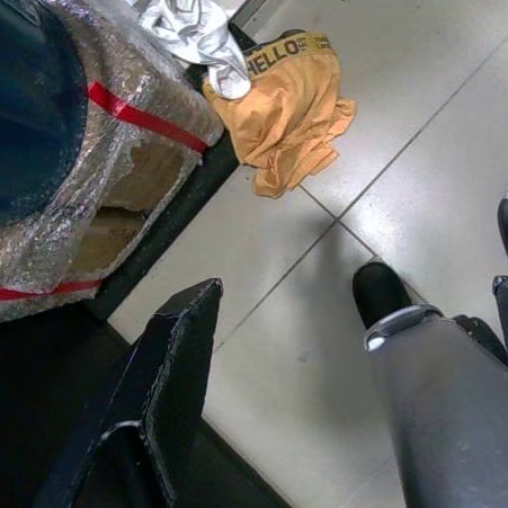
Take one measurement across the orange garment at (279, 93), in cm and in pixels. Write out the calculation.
Physical span ≈ 17.5 cm
Endpoints: (257, 51), (320, 169)
Span in pixels = √((320 − 257)² + (169 − 51)²) = 134 px
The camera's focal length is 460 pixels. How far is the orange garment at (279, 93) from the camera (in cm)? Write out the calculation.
Distance = focal length × physical span / span in pixels = 460 × 17.5 / 134 = 60.1 cm
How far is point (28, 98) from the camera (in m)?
0.327
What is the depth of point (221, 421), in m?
0.665
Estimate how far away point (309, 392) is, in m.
0.654
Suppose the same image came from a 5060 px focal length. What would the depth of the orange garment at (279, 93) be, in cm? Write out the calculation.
Distance = focal length × physical span / span in pixels = 5060 × 17.5 / 134 = 660.8 cm
